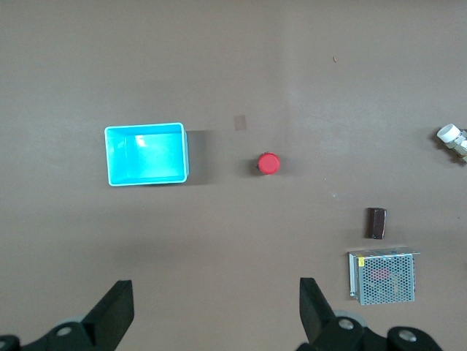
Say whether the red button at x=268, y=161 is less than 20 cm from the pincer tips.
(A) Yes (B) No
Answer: (B) No
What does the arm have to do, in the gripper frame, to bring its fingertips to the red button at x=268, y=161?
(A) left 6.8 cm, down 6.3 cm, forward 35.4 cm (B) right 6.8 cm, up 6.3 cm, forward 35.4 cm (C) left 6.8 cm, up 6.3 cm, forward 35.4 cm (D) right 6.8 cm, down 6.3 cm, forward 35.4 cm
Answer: (B) right 6.8 cm, up 6.3 cm, forward 35.4 cm
